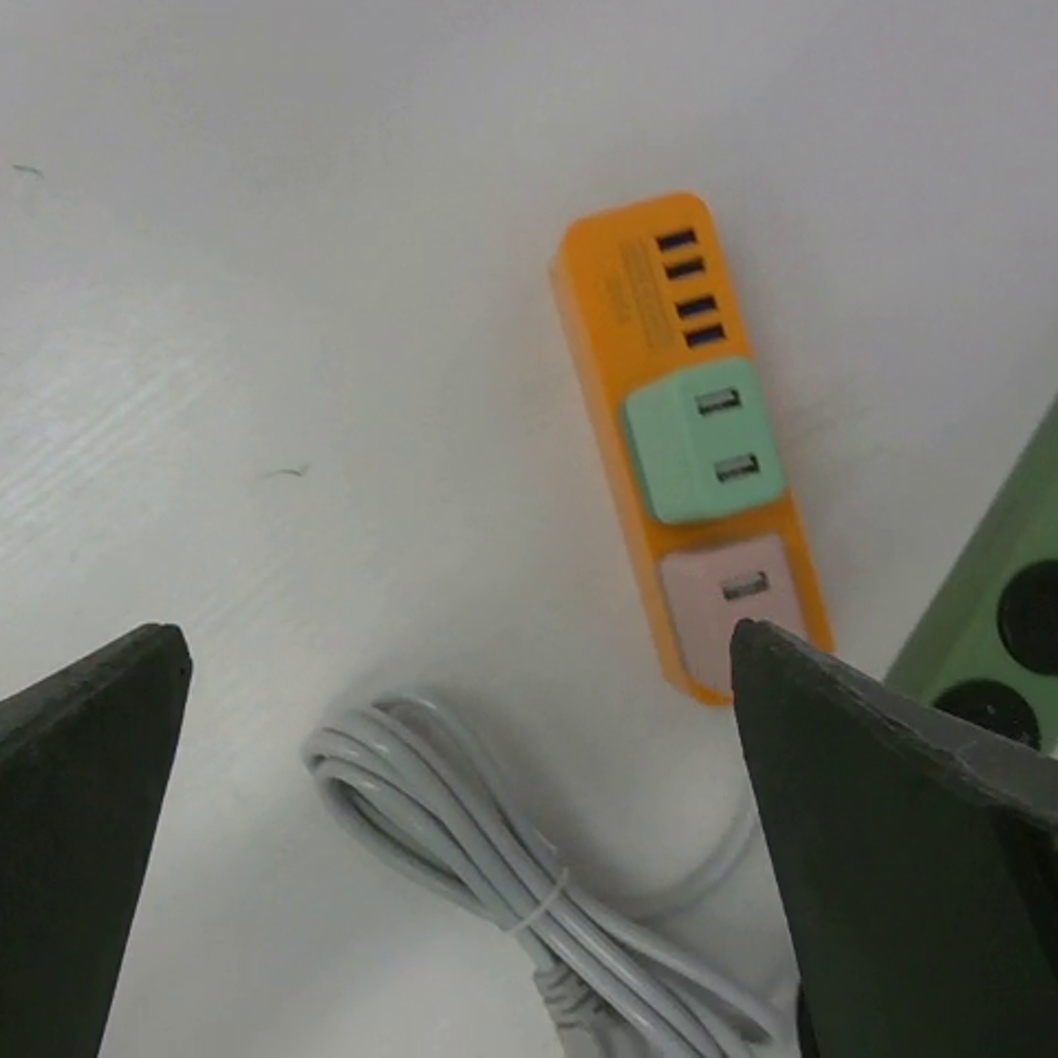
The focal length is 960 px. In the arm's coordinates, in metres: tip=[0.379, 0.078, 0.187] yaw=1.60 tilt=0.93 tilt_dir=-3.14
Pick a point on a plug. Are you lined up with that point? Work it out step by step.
Plug: pixel (704, 452)
Going straight down, the gripper lands at: (442, 604)
Offset right in the image ~ 0.067 m
Offset up in the image ~ 0.042 m
Image right, in the arm's axes = (cos(yaw), sin(yaw)) = (cos(1.60), sin(1.60)) = (-0.029, 1.000)
Image up, in the arm's axes = (-sin(yaw), cos(yaw)) = (-1.000, -0.029)
Move = offset right * image right + offset up * image up = 0.067 * (-0.029, 1.000) + 0.042 * (-1.000, -0.029) = (-0.044, 0.066) m
Target = tip + move = (0.379, 0.078) + (-0.044, 0.066) = (0.335, 0.144) m
Distance to move = sqrt((-0.044)**2 + 0.066**2) = 0.079 m
Lined up (within 0.02 m)? 0.079 >= 0.02, so no
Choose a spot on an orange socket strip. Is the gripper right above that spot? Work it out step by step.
Orange socket strip: pixel (640, 270)
Going straight down, the gripper lands at: (442, 604)
Offset right in the image ~ 0.061 m
Offset up in the image ~ 0.105 m
Image right, in the arm's axes = (cos(yaw), sin(yaw)) = (cos(1.60), sin(1.60)) = (-0.029, 1.000)
Image up, in the arm's axes = (-sin(yaw), cos(yaw)) = (-1.000, -0.029)
Move = offset right * image right + offset up * image up = 0.061 * (-0.029, 1.000) + 0.105 * (-1.000, -0.029) = (-0.107, 0.058) m
Target = tip + move = (0.379, 0.078) + (-0.107, 0.058) = (0.272, 0.136) m
Distance to move = sqrt((-0.107)**2 + 0.058**2) = 0.122 m
Lined up (within 0.02 m)? 0.122 >= 0.02, so no
